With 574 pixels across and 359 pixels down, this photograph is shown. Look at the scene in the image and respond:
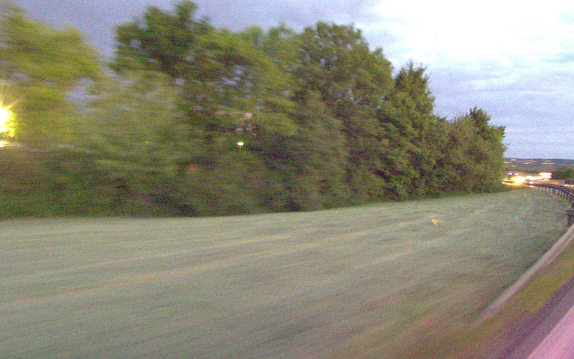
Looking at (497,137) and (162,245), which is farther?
(497,137)

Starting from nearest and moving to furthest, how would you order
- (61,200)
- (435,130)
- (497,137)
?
(61,200), (435,130), (497,137)

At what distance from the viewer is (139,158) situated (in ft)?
57.5

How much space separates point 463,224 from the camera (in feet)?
39.5

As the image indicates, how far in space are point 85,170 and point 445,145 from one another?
3112 cm

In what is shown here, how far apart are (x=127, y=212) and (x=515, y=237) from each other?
48.1ft

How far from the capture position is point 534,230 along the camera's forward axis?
11.1m

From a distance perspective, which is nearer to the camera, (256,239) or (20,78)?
(256,239)

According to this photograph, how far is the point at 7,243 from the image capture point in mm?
8851

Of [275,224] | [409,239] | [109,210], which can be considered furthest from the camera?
[109,210]

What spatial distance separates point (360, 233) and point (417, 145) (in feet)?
71.9

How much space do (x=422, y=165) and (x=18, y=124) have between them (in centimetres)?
2684

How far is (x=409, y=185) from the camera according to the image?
98.8ft

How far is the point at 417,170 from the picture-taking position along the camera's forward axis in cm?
3209

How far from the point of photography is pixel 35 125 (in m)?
18.3

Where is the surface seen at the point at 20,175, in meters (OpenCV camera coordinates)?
(-10.76, -0.16, 16.22)

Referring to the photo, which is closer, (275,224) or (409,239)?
(409,239)

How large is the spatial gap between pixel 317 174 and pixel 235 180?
5000 millimetres

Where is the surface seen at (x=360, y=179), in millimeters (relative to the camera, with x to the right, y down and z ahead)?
(4655, -22, 25261)

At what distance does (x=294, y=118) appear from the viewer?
23.6 metres

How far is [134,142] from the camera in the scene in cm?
1850

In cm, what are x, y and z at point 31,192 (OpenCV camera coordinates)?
(-1025, 49, 1612)

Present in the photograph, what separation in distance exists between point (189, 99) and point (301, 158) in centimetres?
779
